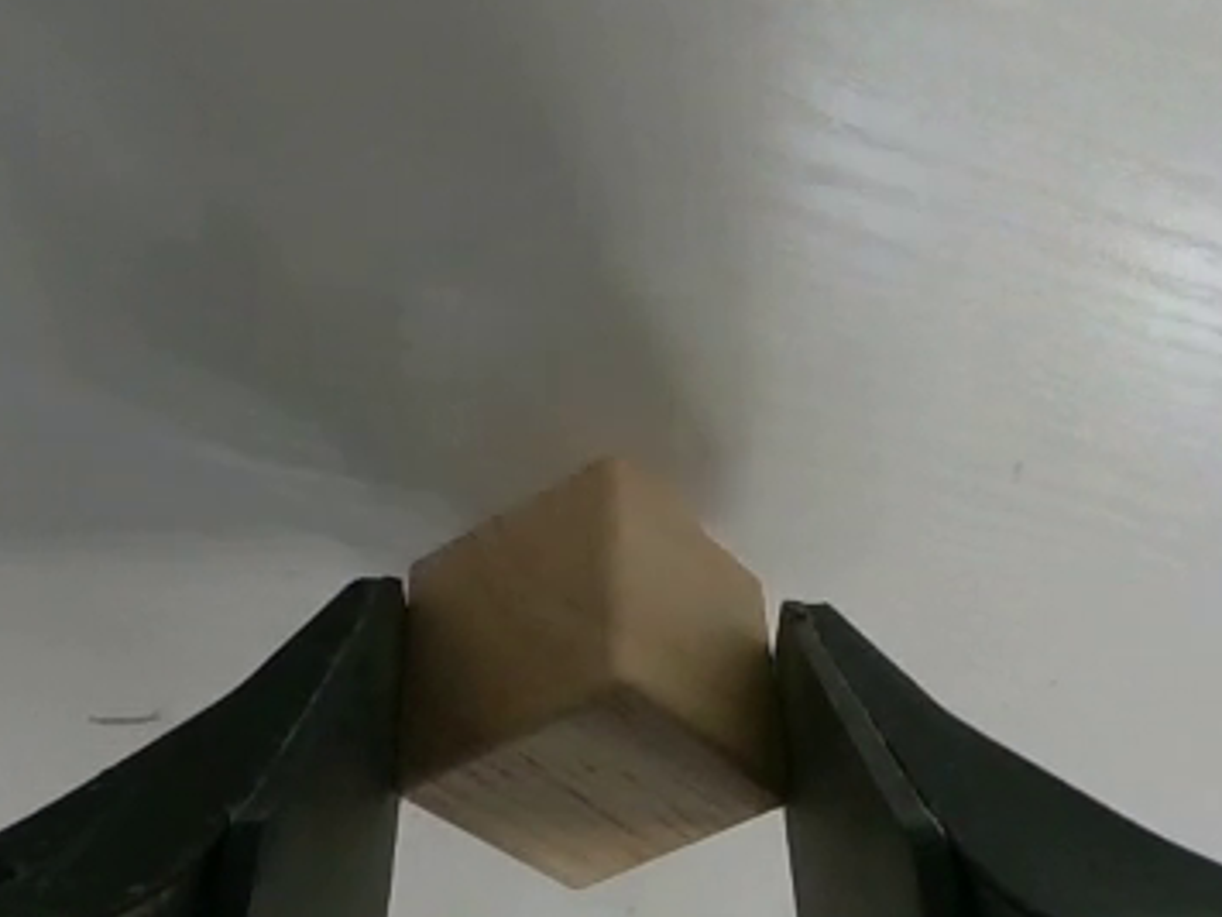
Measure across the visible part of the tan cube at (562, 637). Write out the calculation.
Physical size ≈ 3.9 cm
Edges: (510, 512), (653, 857)
Size in the image = √((653 - 510)² + (857 - 512)²) = 373 px
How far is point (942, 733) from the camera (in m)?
0.100
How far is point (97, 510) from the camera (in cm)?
15.7
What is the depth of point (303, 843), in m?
0.094
